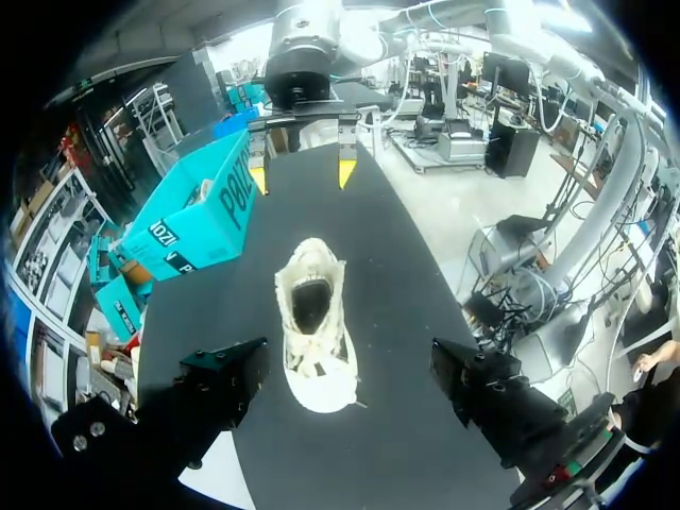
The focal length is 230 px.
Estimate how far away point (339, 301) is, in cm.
25.6
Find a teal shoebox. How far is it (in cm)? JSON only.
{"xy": [198, 213], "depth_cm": 32.2}
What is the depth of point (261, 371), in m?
0.09
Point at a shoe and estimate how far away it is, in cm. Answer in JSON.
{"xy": [312, 335], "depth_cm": 23.8}
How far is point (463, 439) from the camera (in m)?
0.20
